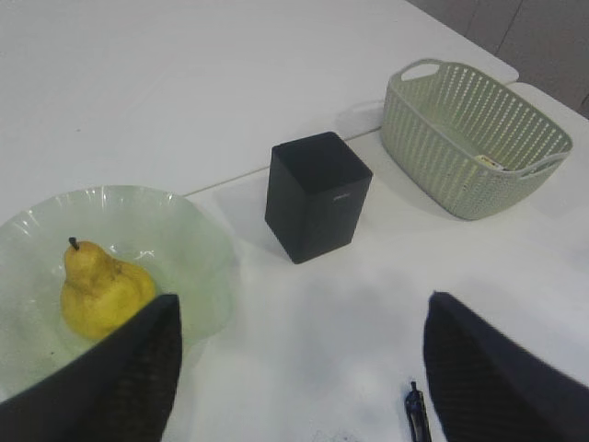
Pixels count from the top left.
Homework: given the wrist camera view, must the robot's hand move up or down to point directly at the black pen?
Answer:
Down.
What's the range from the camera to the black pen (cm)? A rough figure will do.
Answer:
38 cm.
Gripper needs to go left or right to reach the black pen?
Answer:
Right.
